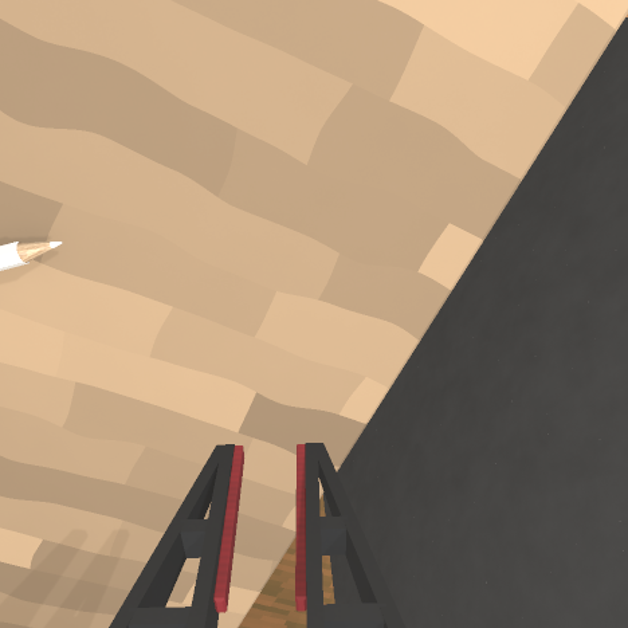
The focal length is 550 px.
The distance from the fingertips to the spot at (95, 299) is 11.6 centimetres.
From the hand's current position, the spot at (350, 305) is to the right.
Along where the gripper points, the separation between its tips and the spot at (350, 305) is 9.4 centimetres.
